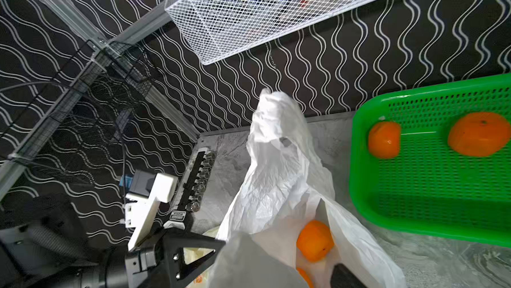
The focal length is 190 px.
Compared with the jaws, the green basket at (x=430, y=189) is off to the right.
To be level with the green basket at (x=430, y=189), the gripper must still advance 253 millimeters.
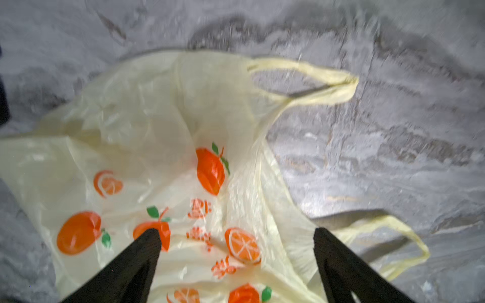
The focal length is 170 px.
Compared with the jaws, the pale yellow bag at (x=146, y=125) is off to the left.
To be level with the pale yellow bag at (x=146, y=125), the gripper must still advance 123 millimeters.
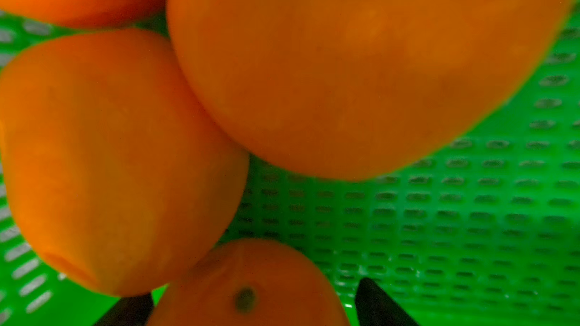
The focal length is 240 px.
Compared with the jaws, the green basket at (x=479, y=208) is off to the right.
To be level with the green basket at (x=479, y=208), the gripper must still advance 11 millimeters.
